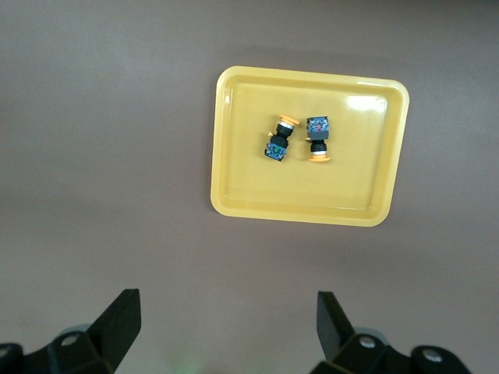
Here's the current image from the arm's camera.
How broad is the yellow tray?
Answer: 33.3cm.
